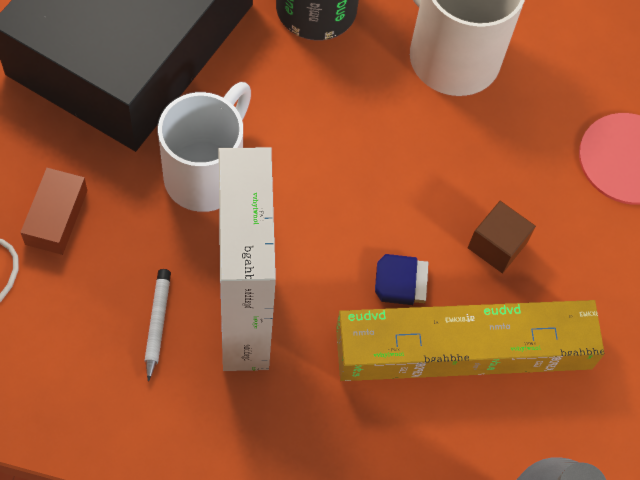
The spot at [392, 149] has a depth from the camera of 106 centimeters.
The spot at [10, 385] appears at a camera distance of 95 centimeters.
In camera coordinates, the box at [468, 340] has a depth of 95 centimeters.
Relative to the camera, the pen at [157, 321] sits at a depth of 97 centimeters.
